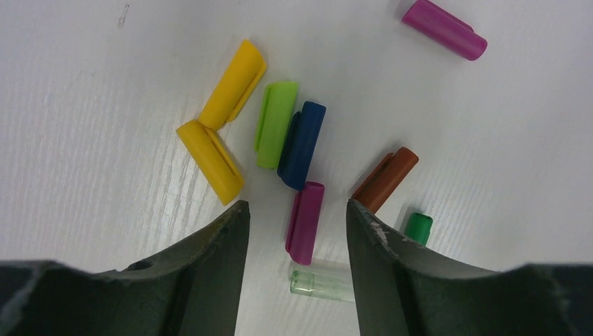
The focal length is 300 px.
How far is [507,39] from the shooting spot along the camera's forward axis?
0.15 metres

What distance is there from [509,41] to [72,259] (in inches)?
9.71

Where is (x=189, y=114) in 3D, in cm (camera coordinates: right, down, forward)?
(-5.3, -2.6, 14.3)

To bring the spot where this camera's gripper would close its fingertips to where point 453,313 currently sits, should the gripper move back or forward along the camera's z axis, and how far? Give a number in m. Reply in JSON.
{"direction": "back", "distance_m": 0.099}

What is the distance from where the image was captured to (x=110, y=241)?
0.15 m

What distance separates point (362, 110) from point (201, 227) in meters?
0.10

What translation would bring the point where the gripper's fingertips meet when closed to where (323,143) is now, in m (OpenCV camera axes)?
(0.013, -0.031, 0.002)

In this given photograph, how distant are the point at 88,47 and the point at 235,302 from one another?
0.13m

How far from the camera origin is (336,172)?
15.5 centimetres

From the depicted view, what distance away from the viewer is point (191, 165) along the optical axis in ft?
0.49

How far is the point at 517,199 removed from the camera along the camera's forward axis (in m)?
0.17

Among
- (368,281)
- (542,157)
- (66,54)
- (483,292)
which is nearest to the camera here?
(483,292)

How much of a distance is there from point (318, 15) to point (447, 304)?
0.429ft

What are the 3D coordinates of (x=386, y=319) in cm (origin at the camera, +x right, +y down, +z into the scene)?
(2.2, 3.9, 7.8)

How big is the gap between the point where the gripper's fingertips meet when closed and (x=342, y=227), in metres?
0.03

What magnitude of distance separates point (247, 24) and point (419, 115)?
9.4 centimetres

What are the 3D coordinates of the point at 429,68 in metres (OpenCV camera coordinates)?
(0.063, -0.050, 0.149)

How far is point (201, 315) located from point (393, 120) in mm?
122

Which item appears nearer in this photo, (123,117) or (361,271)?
(361,271)

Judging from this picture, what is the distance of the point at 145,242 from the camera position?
0.506ft

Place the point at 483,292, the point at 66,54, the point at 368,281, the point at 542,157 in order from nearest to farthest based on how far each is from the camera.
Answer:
the point at 483,292, the point at 368,281, the point at 66,54, the point at 542,157

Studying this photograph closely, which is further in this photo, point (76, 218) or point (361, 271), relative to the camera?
point (76, 218)

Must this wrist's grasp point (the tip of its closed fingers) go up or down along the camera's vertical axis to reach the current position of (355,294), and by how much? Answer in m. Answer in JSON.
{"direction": "down", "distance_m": 0.031}

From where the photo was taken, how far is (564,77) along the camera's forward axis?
155 millimetres

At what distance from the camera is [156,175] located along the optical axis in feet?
0.48

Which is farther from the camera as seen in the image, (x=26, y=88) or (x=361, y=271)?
(x=26, y=88)

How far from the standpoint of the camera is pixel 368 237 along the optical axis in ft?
0.32
